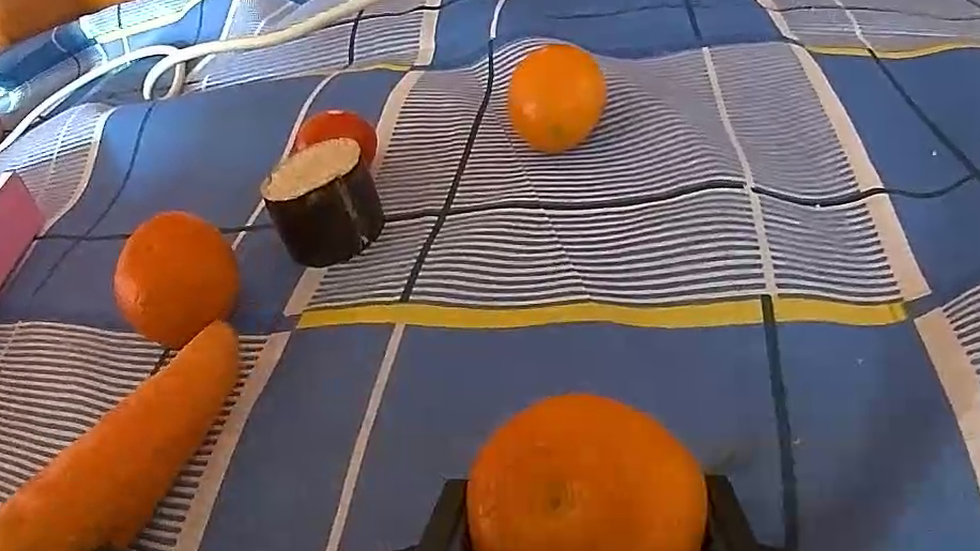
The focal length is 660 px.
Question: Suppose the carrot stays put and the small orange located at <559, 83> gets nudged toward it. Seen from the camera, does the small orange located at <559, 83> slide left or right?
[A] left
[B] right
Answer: [A] left

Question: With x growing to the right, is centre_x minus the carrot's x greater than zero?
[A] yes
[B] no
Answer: [A] yes

